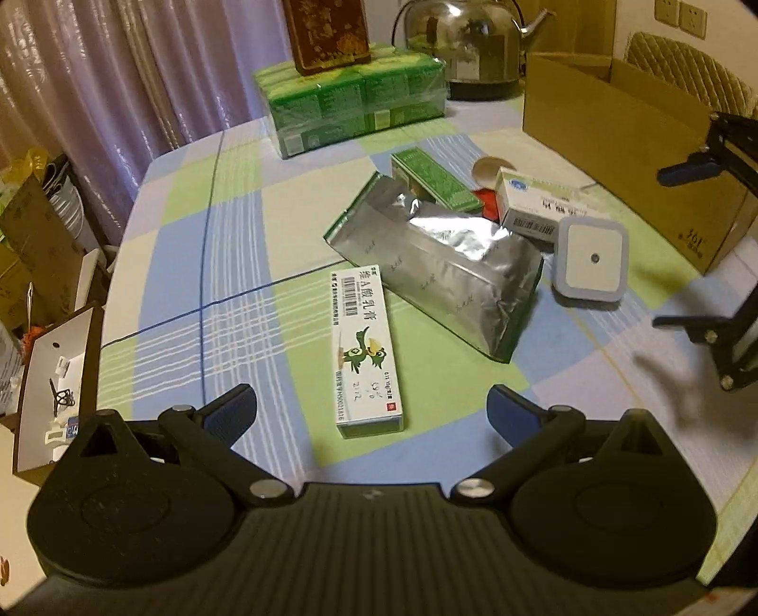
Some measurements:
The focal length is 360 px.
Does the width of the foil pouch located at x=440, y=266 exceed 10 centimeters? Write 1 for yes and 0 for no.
0

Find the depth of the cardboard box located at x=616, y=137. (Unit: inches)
The cardboard box located at x=616, y=137 sits about 11.8 inches away.

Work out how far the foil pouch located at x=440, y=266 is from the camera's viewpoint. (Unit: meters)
About 0.244 meters from the camera.

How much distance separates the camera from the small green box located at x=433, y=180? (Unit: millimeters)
Roughly 291 millimeters from the viewpoint.

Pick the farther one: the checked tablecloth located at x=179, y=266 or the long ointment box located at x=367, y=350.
That's the checked tablecloth.

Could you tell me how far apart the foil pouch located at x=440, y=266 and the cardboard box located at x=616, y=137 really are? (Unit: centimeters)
Straight line: 28.5 centimeters.

